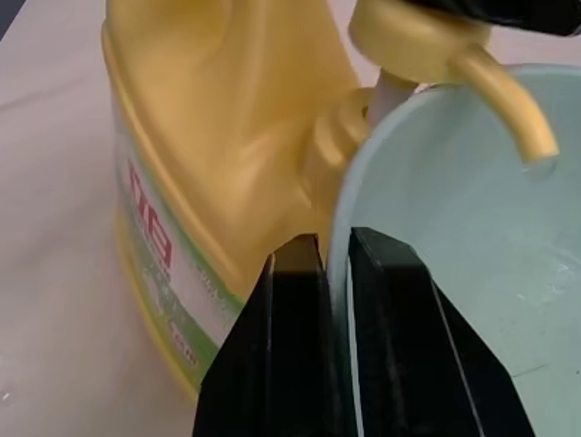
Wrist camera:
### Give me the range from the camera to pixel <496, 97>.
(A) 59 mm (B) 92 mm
B

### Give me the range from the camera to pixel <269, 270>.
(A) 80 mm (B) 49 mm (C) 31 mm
A

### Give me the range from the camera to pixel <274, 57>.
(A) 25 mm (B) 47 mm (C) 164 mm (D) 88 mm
C

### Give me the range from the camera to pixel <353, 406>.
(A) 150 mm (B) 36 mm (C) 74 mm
C

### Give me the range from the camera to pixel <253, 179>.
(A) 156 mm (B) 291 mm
A

